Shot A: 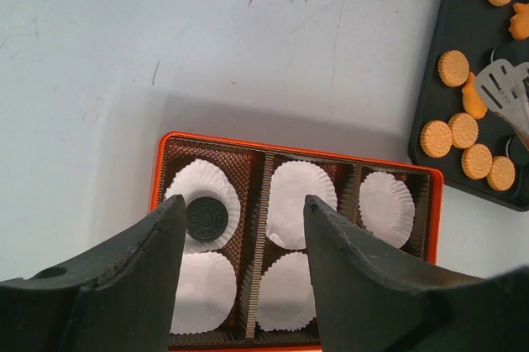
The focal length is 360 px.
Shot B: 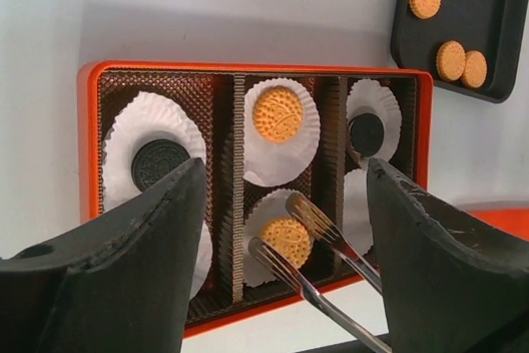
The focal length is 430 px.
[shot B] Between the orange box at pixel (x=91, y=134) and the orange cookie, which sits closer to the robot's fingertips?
orange box
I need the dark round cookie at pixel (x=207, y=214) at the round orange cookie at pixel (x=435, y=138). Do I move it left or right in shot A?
right
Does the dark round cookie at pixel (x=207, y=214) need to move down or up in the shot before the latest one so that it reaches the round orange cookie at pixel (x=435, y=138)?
up
